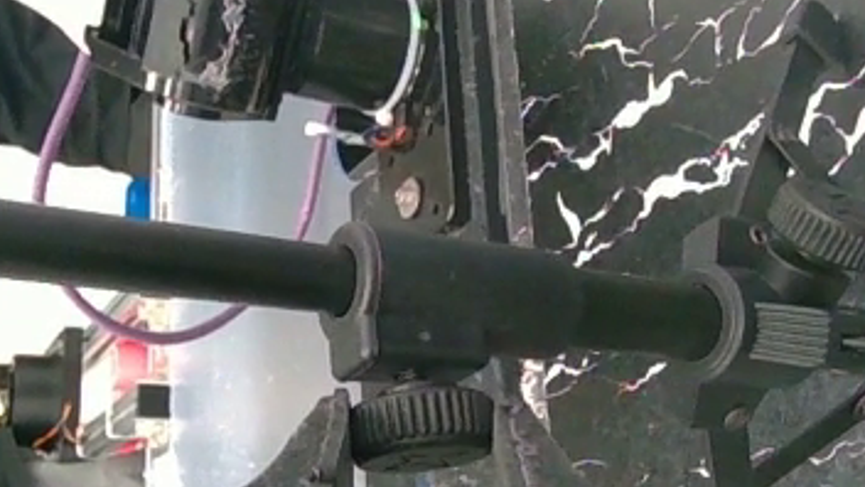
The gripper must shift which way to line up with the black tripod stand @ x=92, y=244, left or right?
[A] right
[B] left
[B] left
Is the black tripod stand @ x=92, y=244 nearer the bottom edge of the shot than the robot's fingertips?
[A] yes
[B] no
[B] no
